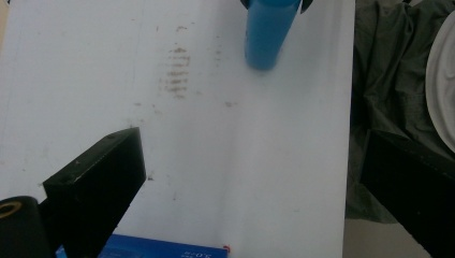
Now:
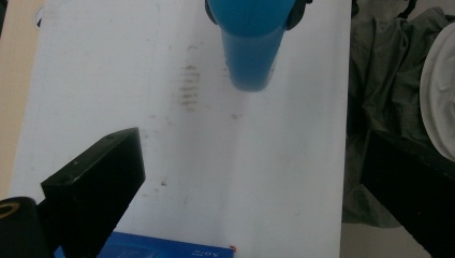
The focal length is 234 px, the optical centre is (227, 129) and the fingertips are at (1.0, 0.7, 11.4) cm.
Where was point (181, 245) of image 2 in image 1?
[170, 246]
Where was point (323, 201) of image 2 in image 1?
[325, 197]
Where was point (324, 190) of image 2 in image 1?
[326, 185]
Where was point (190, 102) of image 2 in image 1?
[179, 88]
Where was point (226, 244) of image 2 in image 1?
[220, 244]
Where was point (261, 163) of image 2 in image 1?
[258, 156]
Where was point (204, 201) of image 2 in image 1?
[195, 197]
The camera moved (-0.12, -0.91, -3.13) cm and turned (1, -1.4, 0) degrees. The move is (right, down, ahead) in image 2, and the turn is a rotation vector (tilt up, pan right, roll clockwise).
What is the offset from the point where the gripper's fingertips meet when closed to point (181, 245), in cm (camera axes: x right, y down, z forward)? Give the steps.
In image 1: (170, 246)
Lens distortion: small
Corrected for the turn = (170, 246) rotated by (-1, 1.4, 0) degrees = (176, 250)
Disparity in x = 176 - 181 = -5 px, too small to triangulate
Depth by eye ~ 31.9 cm
Right of the camera ~ -6.3 cm
Down from the camera ~ 16.0 cm
From the fingertips = (right, down, depth) - fingertips = (-6.3, 16.0, 31.9) - (1.0, 0.7, 11.4) = (-7.3, 15.3, 20.5) cm
If I closed now, would that point be between the fingertips? no
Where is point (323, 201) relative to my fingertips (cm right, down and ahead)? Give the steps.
In image 1: (325, 197)
Lens distortion: small
Corrected for the turn = (325, 197) rotated by (-1, 1.4, 0) degrees = (332, 202)
Disparity in x = 332 - 323 = 9 px, too small to triangulate
Depth by eye ~ 32.7 cm
Right of the camera ~ 13.5 cm
Down from the camera ~ 10.2 cm
From the fingertips = (right, down, depth) - fingertips = (13.5, 10.2, 32.7) - (1.0, 0.7, 11.4) = (12.5, 9.5, 21.3) cm
If I closed now, would that point be between the fingertips? no
